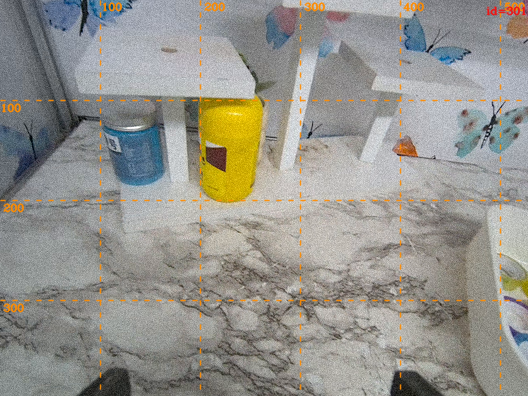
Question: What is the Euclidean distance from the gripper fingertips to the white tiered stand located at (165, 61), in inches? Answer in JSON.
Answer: {"estimate_in": 10.7}

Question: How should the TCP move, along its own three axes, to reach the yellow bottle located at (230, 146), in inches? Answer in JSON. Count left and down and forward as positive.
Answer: {"left_in": 1.2, "down_in": -0.8, "forward_in": 9.6}

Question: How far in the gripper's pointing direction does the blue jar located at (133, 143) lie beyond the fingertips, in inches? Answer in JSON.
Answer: {"estimate_in": 10.4}

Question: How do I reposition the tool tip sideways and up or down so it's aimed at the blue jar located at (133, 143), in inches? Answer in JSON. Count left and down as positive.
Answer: {"left_in": 5.7, "down_in": -0.8}

